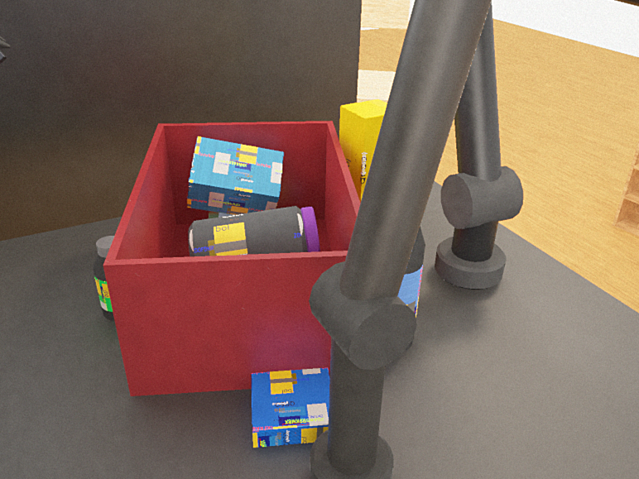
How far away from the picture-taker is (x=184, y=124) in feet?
2.860

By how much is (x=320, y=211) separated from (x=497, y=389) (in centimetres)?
42.6

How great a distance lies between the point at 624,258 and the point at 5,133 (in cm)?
210.9

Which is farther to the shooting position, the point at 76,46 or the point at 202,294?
the point at 76,46

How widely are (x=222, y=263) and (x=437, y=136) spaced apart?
0.879ft

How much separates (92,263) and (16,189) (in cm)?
34.5

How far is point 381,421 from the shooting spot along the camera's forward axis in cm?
61.1

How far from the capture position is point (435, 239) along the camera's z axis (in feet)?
3.052

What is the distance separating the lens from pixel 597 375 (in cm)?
67.5

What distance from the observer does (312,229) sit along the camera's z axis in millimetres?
682

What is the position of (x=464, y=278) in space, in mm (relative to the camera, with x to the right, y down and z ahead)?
(200, 53, 805)

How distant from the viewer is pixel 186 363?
620 mm

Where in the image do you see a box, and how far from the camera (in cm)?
(290,406), 59.3 cm

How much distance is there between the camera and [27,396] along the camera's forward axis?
0.634 meters

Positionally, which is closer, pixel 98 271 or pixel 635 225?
pixel 98 271

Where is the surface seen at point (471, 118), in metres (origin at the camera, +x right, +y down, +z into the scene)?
(0.193, -0.154, 0.746)

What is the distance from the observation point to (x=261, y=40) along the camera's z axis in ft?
3.817
